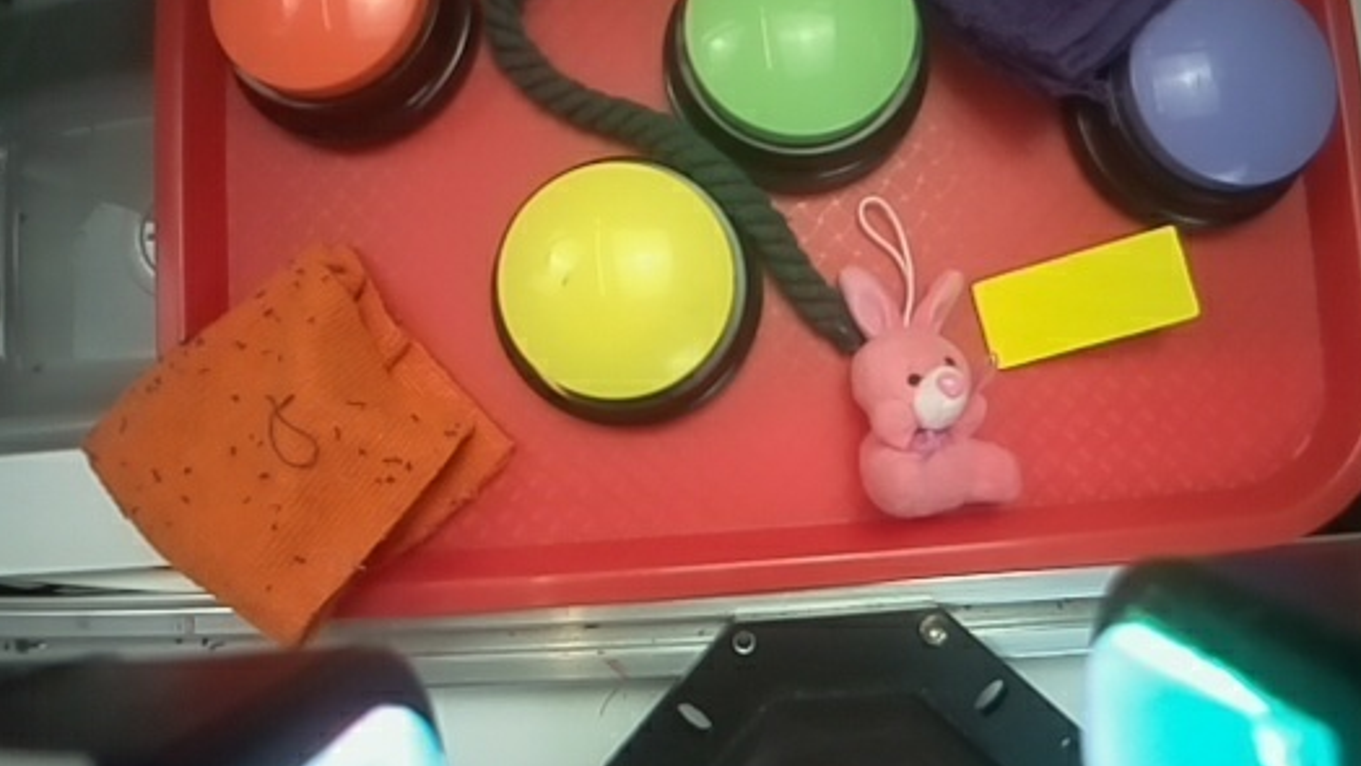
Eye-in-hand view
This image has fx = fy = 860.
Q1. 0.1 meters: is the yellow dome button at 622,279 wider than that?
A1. No

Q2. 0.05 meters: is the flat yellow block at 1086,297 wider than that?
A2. No

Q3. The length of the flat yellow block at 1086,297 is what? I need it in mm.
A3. About 68 millimeters

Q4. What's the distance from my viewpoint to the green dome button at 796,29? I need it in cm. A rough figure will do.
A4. About 27 centimeters

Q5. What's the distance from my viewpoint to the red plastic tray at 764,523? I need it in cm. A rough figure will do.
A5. About 29 centimeters

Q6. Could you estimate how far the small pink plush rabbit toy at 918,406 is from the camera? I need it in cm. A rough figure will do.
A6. About 26 centimeters

